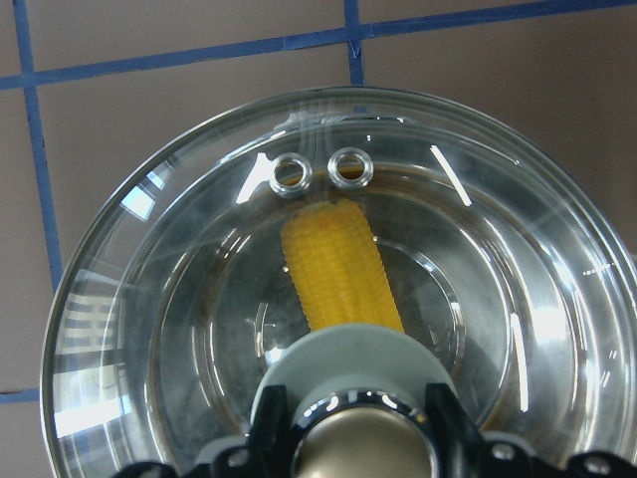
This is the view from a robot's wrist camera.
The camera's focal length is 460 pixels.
Q: Which is at a greater distance from the camera, the corn near (333, 268) or the point at (80, 258)? Answer in a sentence.
A: Depth comparison of the corn near (333, 268) and the point at (80, 258): the farther is the corn near (333, 268).
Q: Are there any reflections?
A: Yes, there are several bright reflections on shiny surfaces.
Q: By how much does the camera's distance to the point at (469, 41) exceed its distance to the lid near (149, 299)? Answer in a sentence.
A: How much farther the point at (469, 41) is than the lid near (149, 299) from the camera: 4.2 inches.
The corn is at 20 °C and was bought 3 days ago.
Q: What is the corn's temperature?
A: The corn is at 20 °C.
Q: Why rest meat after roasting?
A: Resting lets the juices settle so the meat stays moist when cut.
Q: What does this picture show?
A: A clear lid with a metallic knob covers a shiny metal pan that has a yellow piece of corn inside.
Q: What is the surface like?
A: It is a brownish surface marked with blue lines.
